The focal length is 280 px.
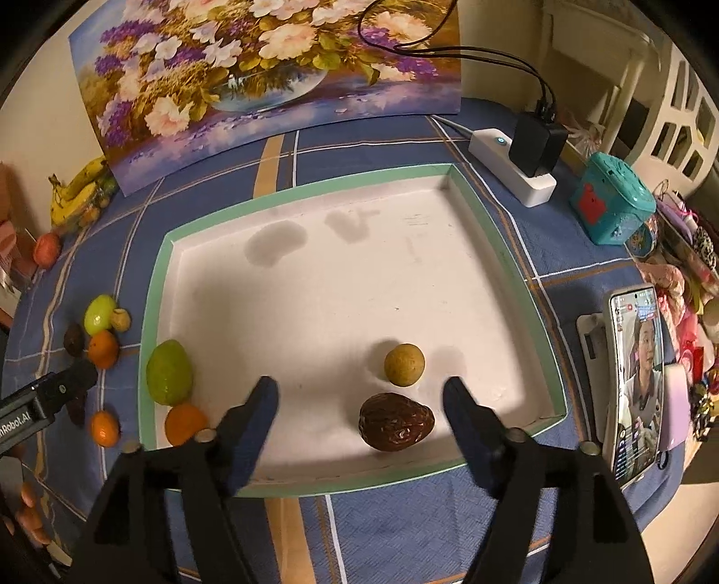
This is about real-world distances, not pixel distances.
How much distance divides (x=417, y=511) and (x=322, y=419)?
0.089 m

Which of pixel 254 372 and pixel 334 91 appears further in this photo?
pixel 334 91

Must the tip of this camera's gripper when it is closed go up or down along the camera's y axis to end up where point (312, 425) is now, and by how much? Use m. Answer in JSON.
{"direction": "down", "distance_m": 0.040}

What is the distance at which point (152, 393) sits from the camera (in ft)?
0.500

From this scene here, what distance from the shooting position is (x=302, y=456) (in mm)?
159

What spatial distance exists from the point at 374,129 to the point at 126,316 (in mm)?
374

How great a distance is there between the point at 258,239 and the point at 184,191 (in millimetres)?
181

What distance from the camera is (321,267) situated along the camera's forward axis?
0.217 metres

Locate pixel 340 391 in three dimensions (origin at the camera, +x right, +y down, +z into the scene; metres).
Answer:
(-0.012, 0.054, 0.175)

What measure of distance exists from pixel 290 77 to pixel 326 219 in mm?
238

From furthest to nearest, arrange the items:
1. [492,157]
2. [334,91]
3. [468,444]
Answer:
[334,91] → [492,157] → [468,444]

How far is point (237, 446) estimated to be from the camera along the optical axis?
0.214ft

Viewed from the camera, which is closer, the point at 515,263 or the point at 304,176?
the point at 515,263

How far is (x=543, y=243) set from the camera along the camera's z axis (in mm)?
215

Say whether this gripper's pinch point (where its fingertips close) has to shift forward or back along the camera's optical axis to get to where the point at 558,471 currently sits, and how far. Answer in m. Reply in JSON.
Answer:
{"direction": "back", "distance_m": 0.080}

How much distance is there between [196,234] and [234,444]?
234 mm

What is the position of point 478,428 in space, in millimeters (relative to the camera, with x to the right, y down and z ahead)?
(35, 35, 69)

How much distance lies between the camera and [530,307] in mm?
161

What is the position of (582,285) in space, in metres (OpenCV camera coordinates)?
(0.208, -0.022, 0.194)

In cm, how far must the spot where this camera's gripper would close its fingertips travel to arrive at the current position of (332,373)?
5.5

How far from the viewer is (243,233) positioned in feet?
0.789

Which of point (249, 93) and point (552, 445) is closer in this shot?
point (552, 445)

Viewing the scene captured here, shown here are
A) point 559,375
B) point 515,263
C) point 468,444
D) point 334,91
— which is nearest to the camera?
point 468,444

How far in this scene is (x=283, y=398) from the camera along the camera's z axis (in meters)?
0.176

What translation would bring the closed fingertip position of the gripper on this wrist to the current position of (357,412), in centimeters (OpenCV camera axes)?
(-0.2, 3.0, 4.0)

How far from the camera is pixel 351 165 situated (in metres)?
0.276

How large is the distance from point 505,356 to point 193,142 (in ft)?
1.540
